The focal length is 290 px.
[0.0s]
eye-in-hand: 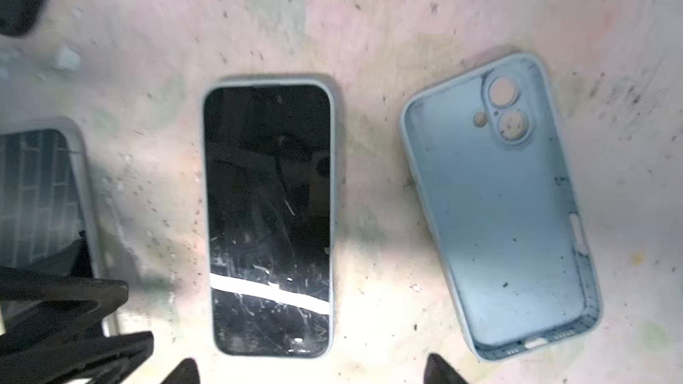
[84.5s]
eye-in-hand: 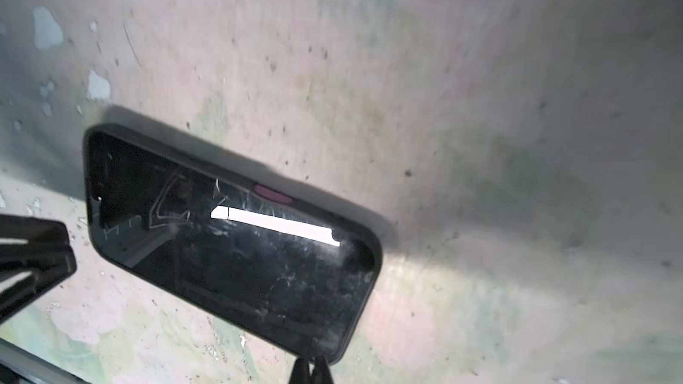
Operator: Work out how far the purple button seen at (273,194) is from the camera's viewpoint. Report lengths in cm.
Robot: 12.9 cm.
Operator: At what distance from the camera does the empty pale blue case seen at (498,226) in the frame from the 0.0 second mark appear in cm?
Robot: 16.7 cm.
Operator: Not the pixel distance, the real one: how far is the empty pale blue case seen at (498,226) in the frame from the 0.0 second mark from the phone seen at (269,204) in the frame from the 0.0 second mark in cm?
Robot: 13.2 cm.
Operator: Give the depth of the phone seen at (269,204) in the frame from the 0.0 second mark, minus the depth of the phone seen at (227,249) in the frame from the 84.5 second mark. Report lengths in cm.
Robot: 2.3 cm.
